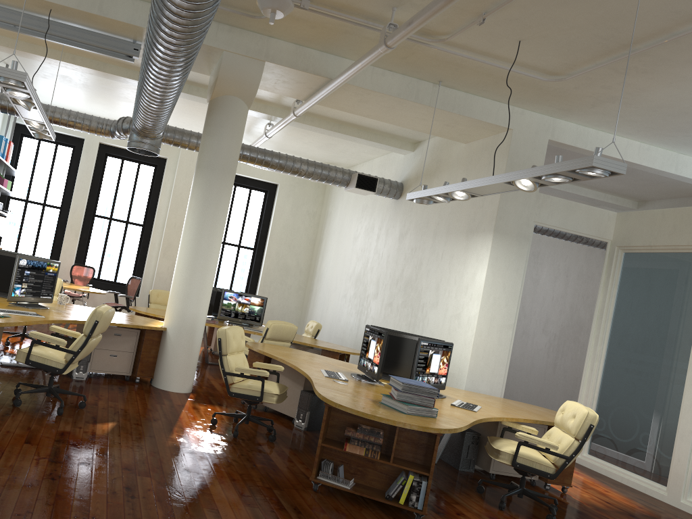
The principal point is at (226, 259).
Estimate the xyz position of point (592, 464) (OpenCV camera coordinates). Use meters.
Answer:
(4.72, 2.65, 7.73)

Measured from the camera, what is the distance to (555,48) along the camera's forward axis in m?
6.09

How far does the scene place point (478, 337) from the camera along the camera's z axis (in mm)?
7777

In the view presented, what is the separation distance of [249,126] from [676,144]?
6693 millimetres

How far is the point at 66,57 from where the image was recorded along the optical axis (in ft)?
30.7

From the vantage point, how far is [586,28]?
18.3 ft

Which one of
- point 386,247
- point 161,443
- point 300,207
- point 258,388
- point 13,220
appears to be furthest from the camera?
point 13,220

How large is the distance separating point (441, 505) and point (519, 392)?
9.78m

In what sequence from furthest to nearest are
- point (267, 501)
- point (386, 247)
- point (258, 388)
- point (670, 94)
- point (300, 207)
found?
point (300, 207) → point (386, 247) → point (670, 94) → point (258, 388) → point (267, 501)

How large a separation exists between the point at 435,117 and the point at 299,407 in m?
4.25

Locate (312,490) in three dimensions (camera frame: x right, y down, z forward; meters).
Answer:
(0.67, 1.80, 4.68)

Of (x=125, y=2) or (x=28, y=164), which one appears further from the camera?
(x=28, y=164)

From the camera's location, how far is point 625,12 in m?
5.21

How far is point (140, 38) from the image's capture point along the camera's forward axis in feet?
23.9

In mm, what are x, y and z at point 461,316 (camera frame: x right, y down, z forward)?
(3189, 773, 8111)

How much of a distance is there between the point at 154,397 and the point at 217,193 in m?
2.55

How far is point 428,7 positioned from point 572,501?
4.91 m

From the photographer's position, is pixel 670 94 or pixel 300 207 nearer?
pixel 670 94

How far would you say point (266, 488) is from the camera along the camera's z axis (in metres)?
4.52

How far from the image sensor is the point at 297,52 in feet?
23.9

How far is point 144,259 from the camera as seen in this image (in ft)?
45.9

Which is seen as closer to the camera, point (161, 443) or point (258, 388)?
point (161, 443)

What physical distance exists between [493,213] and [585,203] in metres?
5.84
